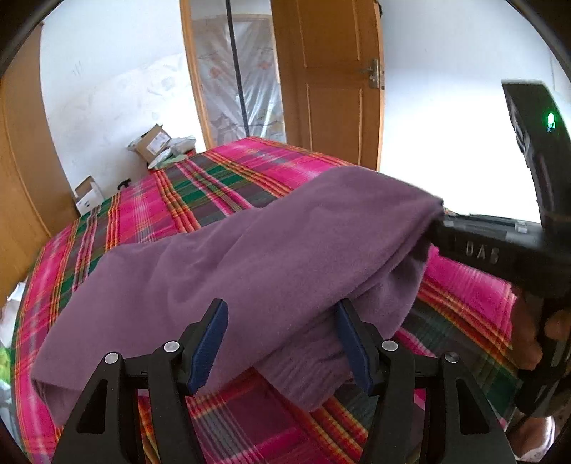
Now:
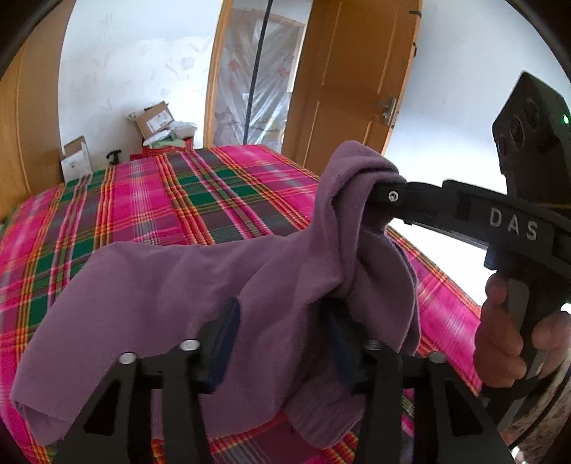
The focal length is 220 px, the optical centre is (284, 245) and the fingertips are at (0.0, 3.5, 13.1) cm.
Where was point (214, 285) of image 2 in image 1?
[195, 261]
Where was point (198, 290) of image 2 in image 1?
[181, 269]
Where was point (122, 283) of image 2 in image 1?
[119, 275]
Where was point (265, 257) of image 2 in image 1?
[242, 228]
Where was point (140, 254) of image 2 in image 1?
[134, 251]
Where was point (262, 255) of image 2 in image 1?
[239, 227]
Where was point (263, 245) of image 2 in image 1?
[240, 218]
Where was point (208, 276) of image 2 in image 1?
[190, 255]
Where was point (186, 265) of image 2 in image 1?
[171, 250]
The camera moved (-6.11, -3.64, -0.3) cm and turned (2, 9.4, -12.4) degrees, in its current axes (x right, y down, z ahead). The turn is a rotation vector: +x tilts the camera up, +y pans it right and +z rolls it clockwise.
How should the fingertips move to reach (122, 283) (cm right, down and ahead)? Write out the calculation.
Match in image 1: (119, 275)
Lens distortion: too large to triangulate
Estimated depth ≈ 15.5 cm
Right of the camera ≈ -14.4 cm
Down from the camera ≈ 3.4 cm
Offset = (right, down, depth) - fingertips = (-14.4, 3.4, 15.5) - (0.0, 3.5, 13.1) = (-14.4, -0.1, 2.4) cm
Between the fingers? no
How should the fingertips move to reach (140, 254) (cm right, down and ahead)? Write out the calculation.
Match in image 1: (134, 251)
Lens distortion: too large to triangulate
Estimated depth ≈ 18.4 cm
Right of the camera ≈ -14.3 cm
Down from the camera ≈ 0.9 cm
Offset = (right, down, depth) - fingertips = (-14.3, 0.9, 18.4) - (0.0, 3.5, 13.1) = (-14.3, -2.6, 5.3) cm
Between the fingers? no
